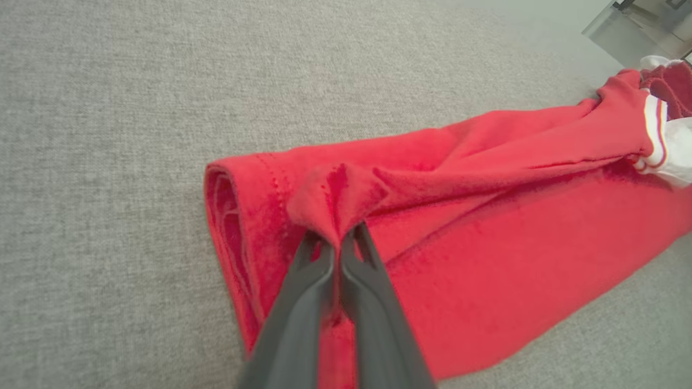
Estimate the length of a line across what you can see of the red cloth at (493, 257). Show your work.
Physical size ≈ 12.1 cm
Opposite edges: (463, 121), (514, 351)
Apparent size = √((514 − 463)² + (351 − 121)²) = 236 px
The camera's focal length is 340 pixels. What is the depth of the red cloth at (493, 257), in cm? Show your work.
Distance from the camera = focal length × physical size / apparent size = 340 × 12.1 / 236 = 17.4 cm
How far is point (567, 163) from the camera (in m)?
0.20
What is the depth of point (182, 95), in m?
0.14
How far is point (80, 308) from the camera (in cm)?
9.6
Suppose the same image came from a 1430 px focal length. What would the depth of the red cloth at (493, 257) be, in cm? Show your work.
Distance from the camera = focal length × physical size / apparent size = 1430 × 12.1 / 236 = 73.3 cm
